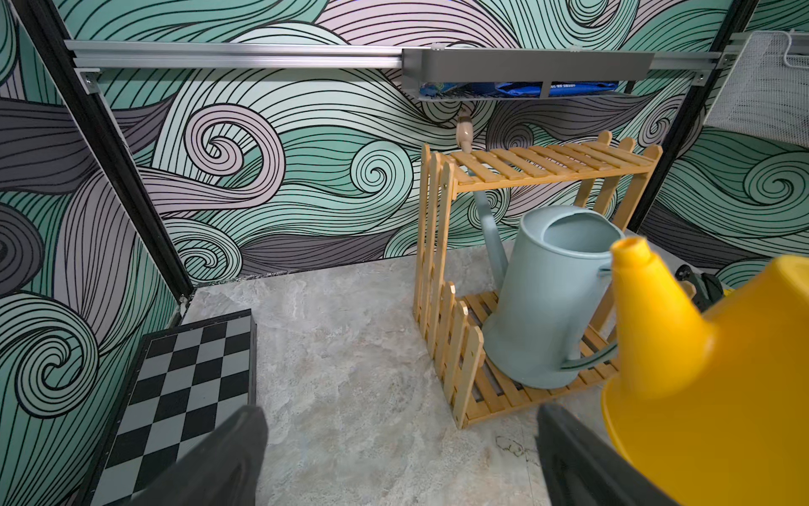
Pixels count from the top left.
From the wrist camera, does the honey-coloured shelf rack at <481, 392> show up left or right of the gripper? right
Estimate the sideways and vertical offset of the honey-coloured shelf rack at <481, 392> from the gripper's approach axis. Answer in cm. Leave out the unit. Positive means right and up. 11.6, -25.1
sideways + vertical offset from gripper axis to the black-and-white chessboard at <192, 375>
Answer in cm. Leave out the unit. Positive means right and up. -28.5, -22.2
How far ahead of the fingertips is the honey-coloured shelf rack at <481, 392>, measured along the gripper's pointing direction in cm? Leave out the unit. 21.3
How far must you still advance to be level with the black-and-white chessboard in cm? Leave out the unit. 21.8
